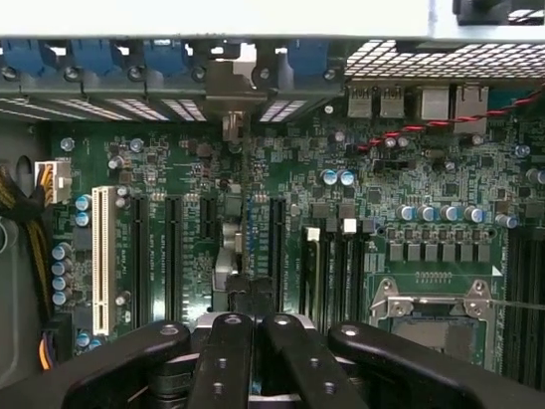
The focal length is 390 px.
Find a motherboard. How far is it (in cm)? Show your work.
Position in the image: (392, 235)
Edge pixels: (54, 218), (517, 242)
Size in pixels = √((517 - 54)² + (242 - 218)²) = 464 px
Physical size ≈ 27.8 cm
Distance = focal length × physical size / size in pixels = 390 × 27.8 / 464 = 23.4 cm
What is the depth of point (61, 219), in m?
0.235
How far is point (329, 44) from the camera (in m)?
0.114
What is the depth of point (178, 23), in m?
0.082
